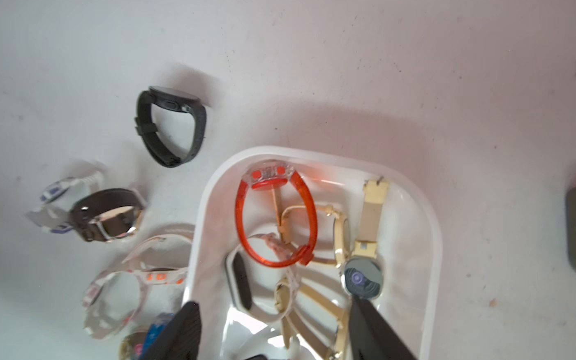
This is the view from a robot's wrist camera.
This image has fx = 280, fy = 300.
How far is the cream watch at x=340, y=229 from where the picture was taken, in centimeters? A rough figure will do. 22
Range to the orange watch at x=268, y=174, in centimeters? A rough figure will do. 21
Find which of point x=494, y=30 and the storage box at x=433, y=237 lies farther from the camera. point x=494, y=30
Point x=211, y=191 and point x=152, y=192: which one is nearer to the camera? point x=211, y=191
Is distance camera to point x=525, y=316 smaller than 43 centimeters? yes
